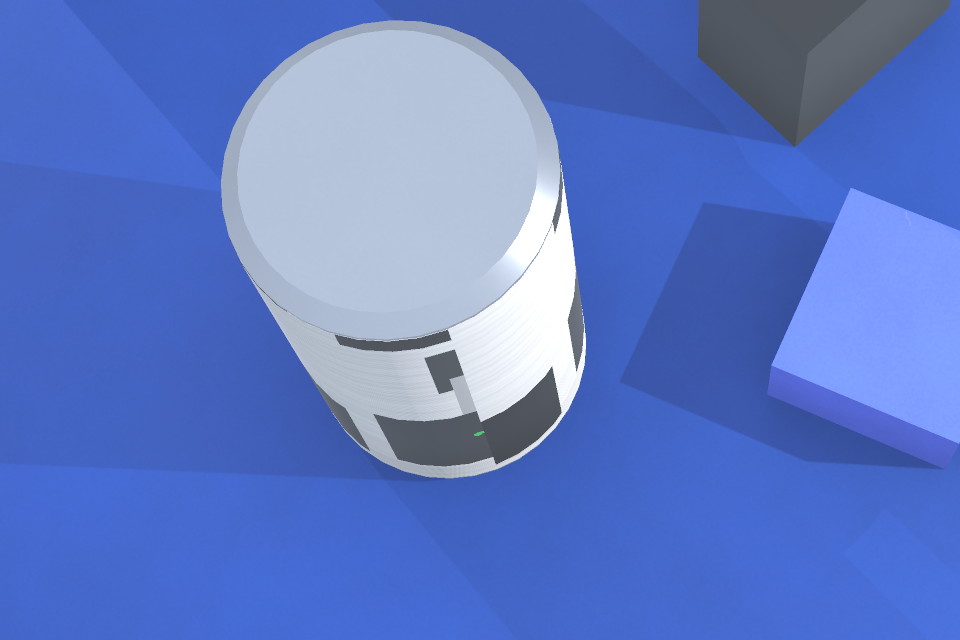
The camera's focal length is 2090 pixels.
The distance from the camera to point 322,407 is 51.3 cm.
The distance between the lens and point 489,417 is 45.7 cm.
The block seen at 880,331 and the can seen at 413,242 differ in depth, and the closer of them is the can.
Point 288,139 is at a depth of 40.2 cm.
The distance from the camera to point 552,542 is 49.8 cm.
